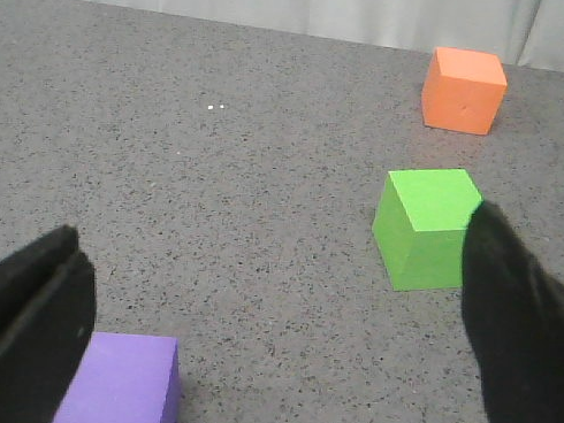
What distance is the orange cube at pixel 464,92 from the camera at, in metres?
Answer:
Around 0.538 m.
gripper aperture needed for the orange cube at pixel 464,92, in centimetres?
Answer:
Around 7.6 cm.
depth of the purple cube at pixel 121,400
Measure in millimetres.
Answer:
Around 263 mm.
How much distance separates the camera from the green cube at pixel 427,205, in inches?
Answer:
Around 15.2 in.
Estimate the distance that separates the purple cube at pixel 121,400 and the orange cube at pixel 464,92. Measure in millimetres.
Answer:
Around 404 mm.
